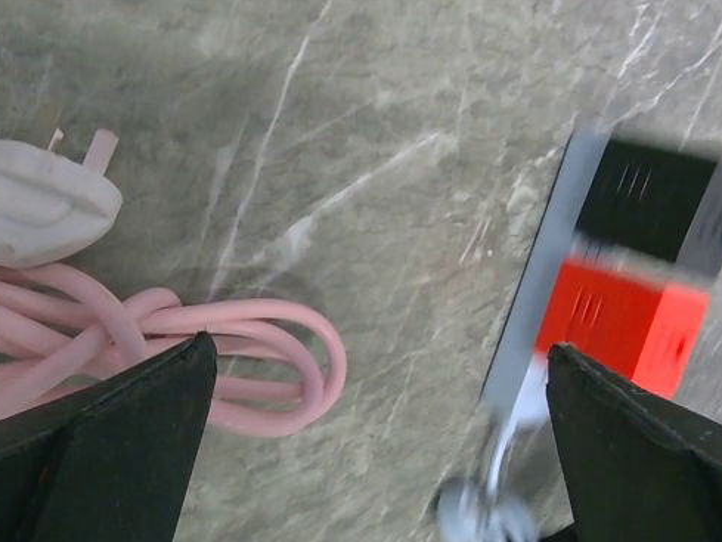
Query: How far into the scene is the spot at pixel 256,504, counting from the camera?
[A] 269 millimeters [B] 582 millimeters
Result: A
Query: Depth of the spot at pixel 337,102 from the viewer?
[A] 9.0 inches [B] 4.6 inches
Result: A
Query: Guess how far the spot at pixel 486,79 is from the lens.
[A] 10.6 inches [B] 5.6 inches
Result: A
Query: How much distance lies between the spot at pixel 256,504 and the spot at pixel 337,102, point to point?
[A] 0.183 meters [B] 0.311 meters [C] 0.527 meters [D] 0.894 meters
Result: A
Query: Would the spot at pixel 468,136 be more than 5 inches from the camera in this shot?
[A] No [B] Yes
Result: B
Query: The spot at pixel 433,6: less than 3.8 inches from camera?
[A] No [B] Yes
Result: A
